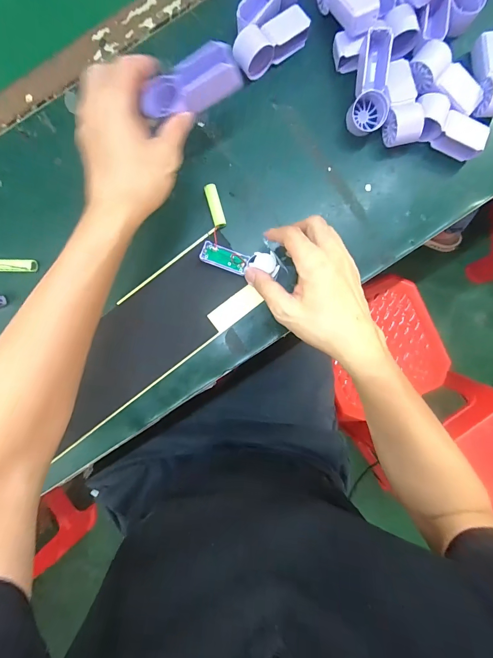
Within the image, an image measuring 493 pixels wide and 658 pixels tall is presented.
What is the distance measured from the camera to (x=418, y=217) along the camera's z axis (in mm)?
387

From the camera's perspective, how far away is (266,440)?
53.7cm

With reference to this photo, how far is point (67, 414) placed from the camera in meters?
0.29

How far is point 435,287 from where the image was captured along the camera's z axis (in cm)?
126.8

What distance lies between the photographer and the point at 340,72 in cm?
39.0

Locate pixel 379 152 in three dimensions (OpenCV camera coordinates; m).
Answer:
(0.166, -0.220, 0.395)

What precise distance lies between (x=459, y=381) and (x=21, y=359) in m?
0.91

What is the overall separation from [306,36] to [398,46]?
0.11 meters

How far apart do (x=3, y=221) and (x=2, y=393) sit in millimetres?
266

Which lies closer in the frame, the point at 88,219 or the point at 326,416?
the point at 88,219

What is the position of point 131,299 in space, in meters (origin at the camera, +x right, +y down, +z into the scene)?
(-0.141, -0.036, 0.389)

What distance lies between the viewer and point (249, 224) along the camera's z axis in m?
0.39

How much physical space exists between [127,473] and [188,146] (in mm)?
480

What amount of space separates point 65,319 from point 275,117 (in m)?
0.34

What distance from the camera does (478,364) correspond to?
1.17 metres

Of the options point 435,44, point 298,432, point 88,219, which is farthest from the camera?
point 298,432

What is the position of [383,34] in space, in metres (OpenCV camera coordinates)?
(0.150, -0.322, 0.347)

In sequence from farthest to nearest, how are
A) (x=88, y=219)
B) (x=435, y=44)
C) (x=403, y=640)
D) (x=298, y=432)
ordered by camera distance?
(x=298, y=432) → (x=435, y=44) → (x=88, y=219) → (x=403, y=640)

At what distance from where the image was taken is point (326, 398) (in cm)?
54.8

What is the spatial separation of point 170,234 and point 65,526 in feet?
3.72

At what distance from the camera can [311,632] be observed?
0.21m

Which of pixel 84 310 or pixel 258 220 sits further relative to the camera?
pixel 258 220
